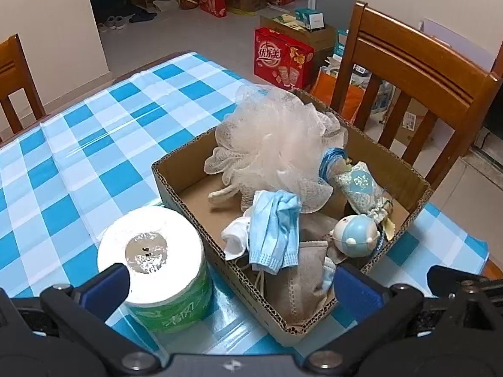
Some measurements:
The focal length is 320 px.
- Can you tell me which is farther away, the light blue face mask or the cloth at (70, 174)?
- the cloth
- Measure longest side of the light blue face mask.
- 8.0cm
- How much is the width of the light blue face mask?
- 5.0cm
- How far back from the lens is the cardboard box at (184, 186)?
- 42.9cm
- How far from the camera would you say the toilet paper roll is?
- 28.2cm
